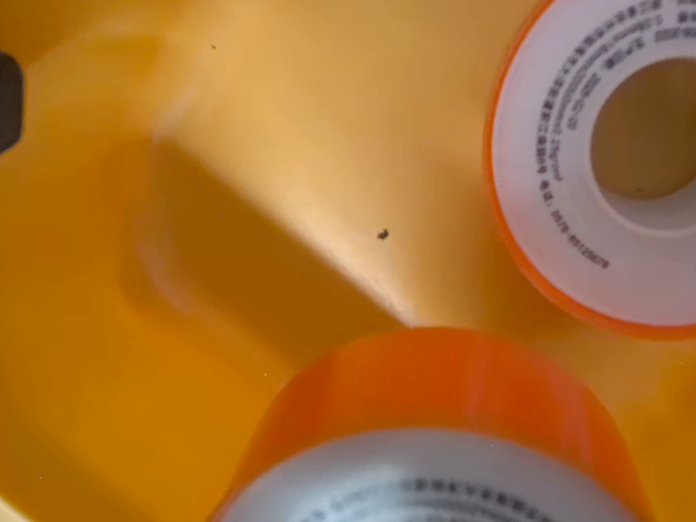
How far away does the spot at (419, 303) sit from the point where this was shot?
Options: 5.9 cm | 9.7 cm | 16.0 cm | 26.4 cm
16.0 cm
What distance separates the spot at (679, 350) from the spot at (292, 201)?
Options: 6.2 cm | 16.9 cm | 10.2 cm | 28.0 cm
10.2 cm
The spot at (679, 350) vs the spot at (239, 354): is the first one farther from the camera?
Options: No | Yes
No
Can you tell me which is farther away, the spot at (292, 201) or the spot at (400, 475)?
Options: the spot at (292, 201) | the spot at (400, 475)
the spot at (292, 201)
